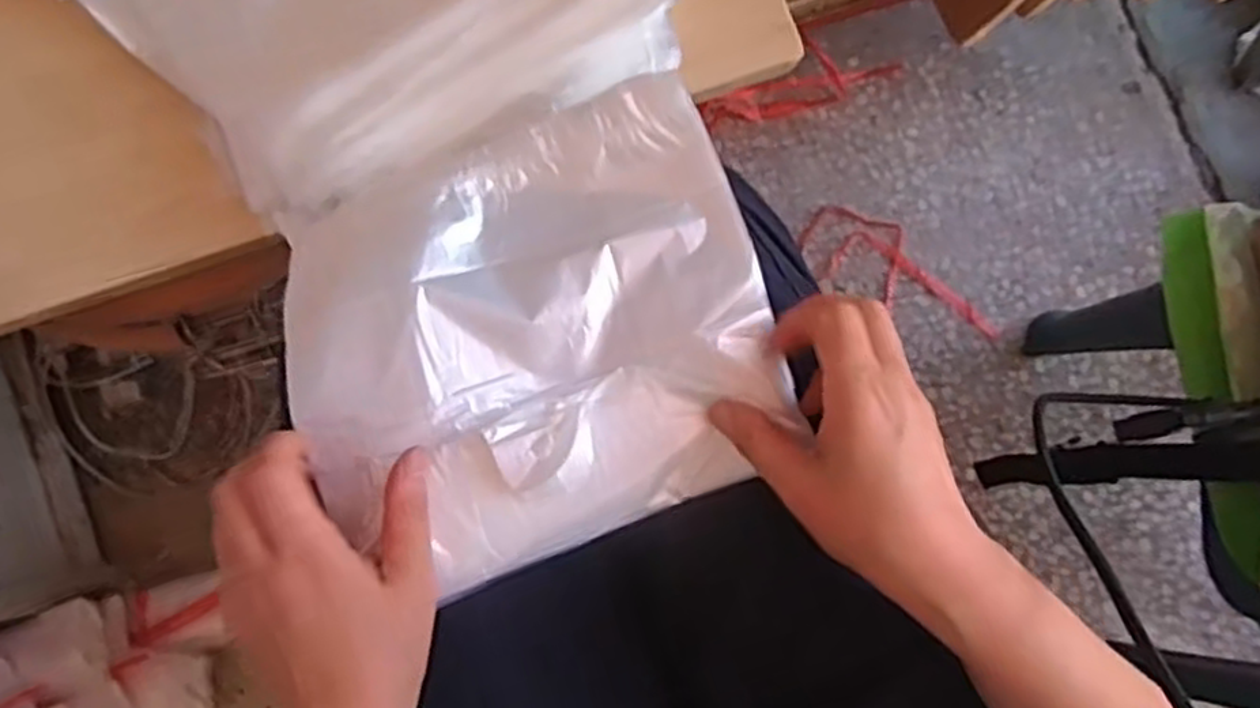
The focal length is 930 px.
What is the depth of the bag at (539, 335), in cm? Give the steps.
Endpoints: (293, 426), (751, 241)
Real span ≈ 23.4 cm
Span in the image = √((751 - 293)² + (426 - 241)²) = 494 px
Depth = focal length × real span / span in the image = 930 × 23.4 / 494 = 44.1 cm
